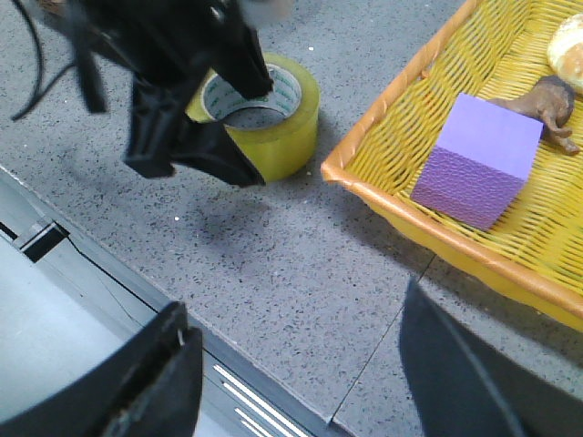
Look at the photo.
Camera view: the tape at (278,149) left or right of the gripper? left
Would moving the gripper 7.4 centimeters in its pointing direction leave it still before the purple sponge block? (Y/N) Y.
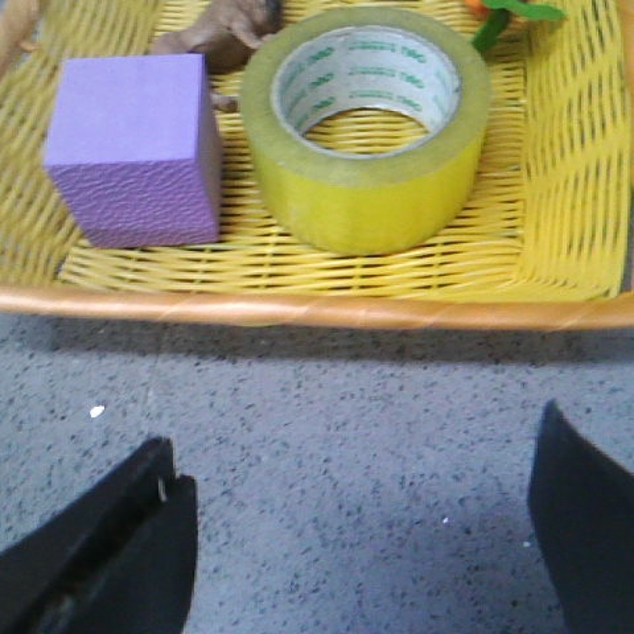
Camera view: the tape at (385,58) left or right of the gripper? right
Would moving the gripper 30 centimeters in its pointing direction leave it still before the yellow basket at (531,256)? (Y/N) N.
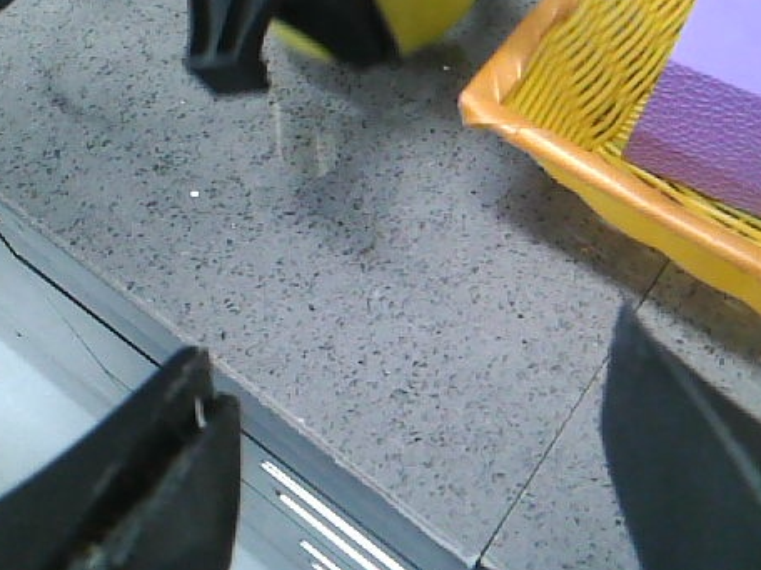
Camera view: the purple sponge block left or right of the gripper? right
